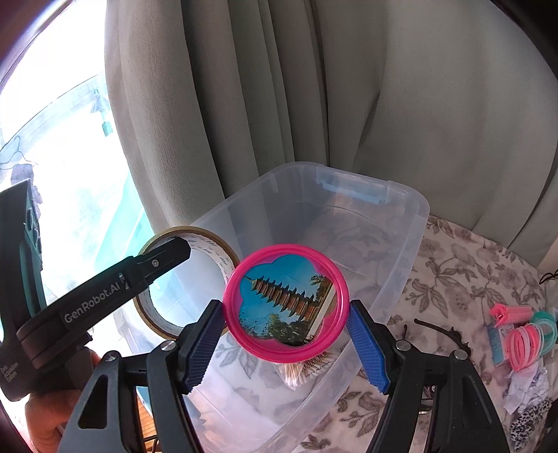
A grasp on the round pink-rimmed case at pixel [274, 351] requires a jaw opening of about 68 mm.
Comparing the floral cloth at pixel [462, 273] and the round pink-rimmed case at pixel [274, 351], the smaller distance from the camera belongs to the round pink-rimmed case.
distance from the floral cloth at pixel [462, 273] to the round pink-rimmed case at pixel [274, 351] is roughly 374 mm
